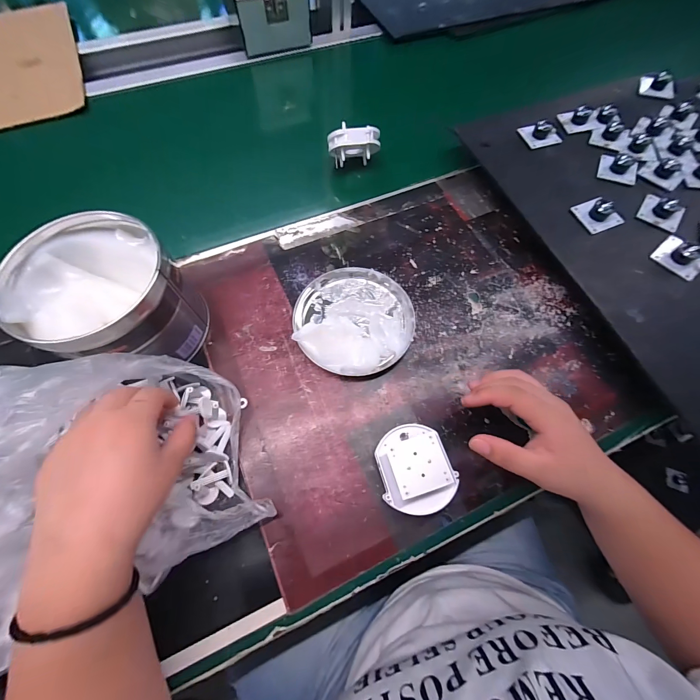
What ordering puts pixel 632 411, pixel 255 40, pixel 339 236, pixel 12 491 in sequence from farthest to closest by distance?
pixel 255 40
pixel 339 236
pixel 632 411
pixel 12 491

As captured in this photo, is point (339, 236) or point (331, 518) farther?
point (339, 236)

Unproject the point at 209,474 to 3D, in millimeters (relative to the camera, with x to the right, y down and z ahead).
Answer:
(-122, 108, 274)

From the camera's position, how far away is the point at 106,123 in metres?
0.543

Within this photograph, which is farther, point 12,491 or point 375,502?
point 375,502

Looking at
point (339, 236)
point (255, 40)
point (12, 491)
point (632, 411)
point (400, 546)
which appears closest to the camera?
point (12, 491)

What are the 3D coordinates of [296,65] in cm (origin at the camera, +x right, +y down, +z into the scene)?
(-10.5, -55.6, 61.8)

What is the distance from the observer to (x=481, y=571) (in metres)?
0.398

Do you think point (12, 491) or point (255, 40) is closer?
point (12, 491)

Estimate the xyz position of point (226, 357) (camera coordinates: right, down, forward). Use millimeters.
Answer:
(-130, 8, 332)

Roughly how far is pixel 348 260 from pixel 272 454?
0.776 ft

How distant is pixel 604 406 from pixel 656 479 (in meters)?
0.658

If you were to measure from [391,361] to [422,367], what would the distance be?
3.3 centimetres

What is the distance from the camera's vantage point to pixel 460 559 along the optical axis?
17.38 inches

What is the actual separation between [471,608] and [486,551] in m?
0.137

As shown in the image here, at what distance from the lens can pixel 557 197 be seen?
15.17 inches

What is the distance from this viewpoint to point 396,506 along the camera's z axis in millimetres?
255

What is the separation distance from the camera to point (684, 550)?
0.248 metres

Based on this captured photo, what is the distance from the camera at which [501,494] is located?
0.284m

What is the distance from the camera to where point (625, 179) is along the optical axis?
39.4 cm

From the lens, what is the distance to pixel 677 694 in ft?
0.593

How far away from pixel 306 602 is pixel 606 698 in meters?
0.196

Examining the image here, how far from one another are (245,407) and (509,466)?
0.238 m
